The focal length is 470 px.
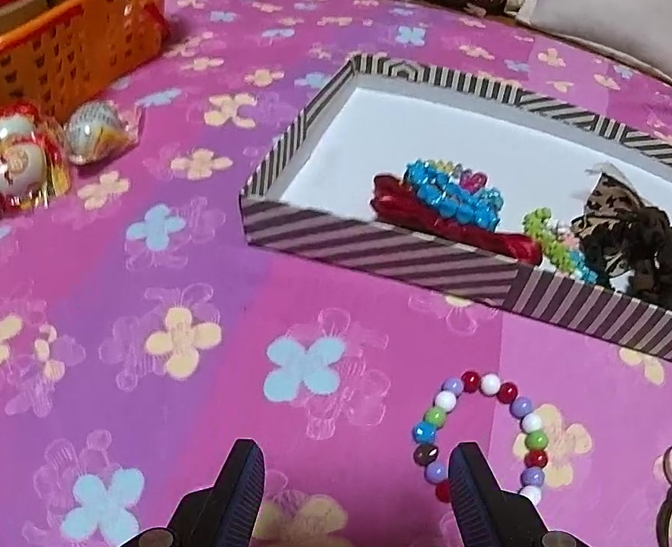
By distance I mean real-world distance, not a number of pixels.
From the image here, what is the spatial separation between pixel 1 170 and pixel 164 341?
0.646 ft

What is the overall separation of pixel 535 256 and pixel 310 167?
158 mm

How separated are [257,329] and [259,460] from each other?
0.380 feet

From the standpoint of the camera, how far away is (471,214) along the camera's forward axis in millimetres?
241

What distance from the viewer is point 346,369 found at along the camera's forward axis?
211mm

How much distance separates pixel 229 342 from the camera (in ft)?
0.718

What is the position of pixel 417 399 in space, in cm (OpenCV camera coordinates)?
(3.6, 5.6, 20.1)

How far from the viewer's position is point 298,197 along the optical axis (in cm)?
29.2

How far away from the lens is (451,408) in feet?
0.634

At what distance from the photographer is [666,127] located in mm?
460

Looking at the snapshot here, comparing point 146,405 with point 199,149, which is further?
point 199,149

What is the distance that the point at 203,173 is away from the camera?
316mm

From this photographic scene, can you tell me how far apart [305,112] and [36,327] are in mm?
215

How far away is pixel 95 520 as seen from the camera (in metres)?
0.155

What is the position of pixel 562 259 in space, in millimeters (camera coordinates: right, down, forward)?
(133, -12, 254)

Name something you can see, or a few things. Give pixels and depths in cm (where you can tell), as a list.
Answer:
- multicoloured bead bracelet (482, 432)
- striped box (383, 242): 23.0 cm
- orange basket (57, 45): 32.8 cm

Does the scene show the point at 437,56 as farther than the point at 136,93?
Yes

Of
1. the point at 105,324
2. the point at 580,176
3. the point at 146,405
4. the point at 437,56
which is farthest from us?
the point at 437,56
